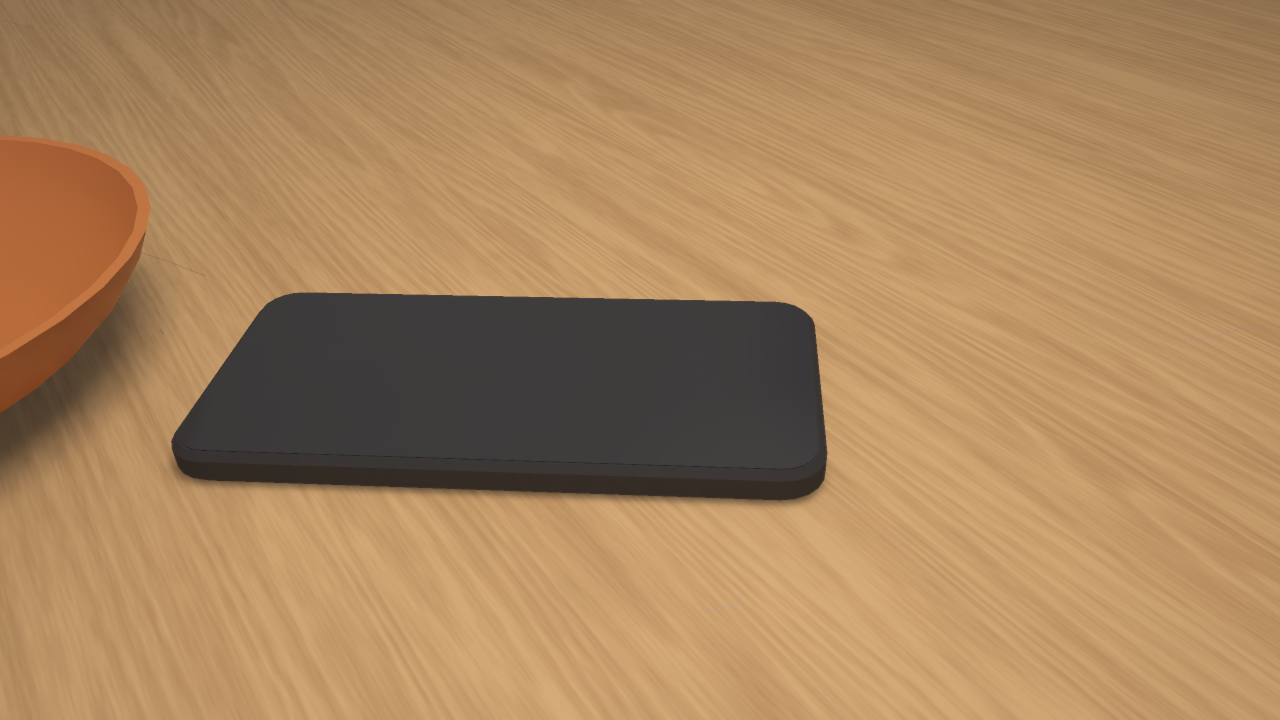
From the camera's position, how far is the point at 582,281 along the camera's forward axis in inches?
11.84

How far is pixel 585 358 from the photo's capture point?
0.836ft

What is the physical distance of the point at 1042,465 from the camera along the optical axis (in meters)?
0.23

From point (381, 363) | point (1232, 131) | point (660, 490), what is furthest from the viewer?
point (1232, 131)

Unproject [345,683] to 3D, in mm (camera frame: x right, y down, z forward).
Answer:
(-52, 57, 188)

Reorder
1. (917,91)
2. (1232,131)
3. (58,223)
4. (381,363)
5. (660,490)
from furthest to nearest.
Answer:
(917,91)
(1232,131)
(58,223)
(381,363)
(660,490)

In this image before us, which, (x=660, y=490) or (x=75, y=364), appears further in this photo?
(x=75, y=364)

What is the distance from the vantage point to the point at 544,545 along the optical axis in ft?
0.71

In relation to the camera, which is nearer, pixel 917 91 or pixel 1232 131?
pixel 1232 131

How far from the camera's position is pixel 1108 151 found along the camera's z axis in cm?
36.3

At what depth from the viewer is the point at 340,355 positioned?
258mm

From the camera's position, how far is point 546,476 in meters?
0.22

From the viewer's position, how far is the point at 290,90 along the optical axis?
43.2 cm

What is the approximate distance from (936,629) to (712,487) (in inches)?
2.07

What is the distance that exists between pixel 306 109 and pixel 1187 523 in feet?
1.11

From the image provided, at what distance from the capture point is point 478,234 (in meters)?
0.33

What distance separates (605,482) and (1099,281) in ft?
0.52

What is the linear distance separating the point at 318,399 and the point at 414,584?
2.30 inches

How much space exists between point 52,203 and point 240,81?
0.514ft

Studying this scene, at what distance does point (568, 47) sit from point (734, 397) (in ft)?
0.90

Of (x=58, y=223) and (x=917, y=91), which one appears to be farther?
(x=917, y=91)

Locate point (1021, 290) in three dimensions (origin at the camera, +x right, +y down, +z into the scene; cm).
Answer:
(10.4, -1.9, 29.1)

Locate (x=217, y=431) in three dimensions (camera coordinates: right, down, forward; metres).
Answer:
(-0.093, 0.016, 0.235)
